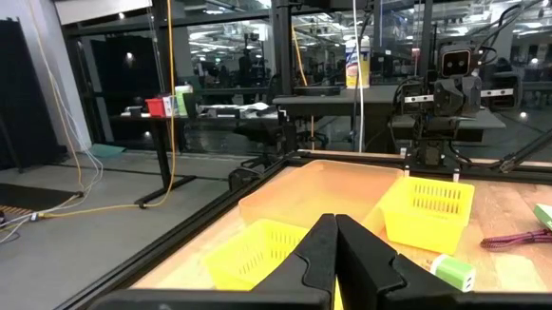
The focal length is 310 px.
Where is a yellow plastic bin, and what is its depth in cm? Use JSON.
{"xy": [243, 261], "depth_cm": 36.7}
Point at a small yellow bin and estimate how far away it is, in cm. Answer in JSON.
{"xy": [425, 204], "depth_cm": 53.5}
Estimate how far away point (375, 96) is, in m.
1.131
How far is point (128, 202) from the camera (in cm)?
284.5
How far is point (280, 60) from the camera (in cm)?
118.3
